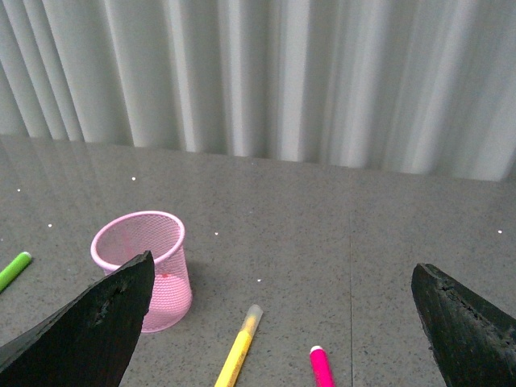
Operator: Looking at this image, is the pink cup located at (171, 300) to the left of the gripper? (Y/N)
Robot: Y.
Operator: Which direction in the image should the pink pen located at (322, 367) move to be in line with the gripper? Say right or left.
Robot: left
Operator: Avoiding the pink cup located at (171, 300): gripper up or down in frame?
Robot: up
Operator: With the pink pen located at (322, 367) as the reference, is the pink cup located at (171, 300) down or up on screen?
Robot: up
